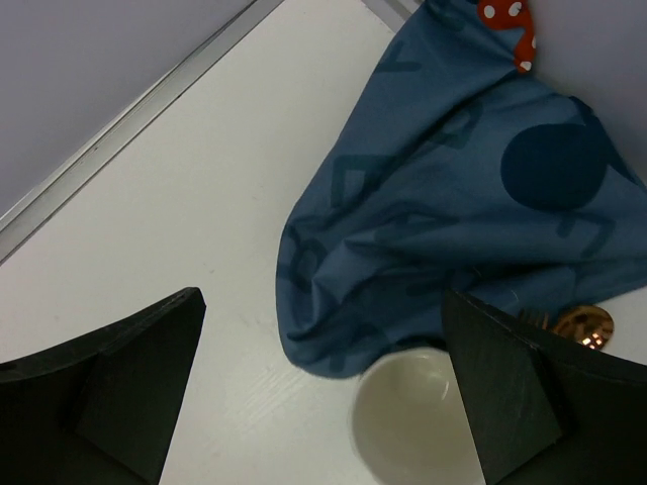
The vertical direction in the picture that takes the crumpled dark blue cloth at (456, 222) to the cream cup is down.
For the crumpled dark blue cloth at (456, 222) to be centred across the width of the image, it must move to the left.
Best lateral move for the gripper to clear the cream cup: left.
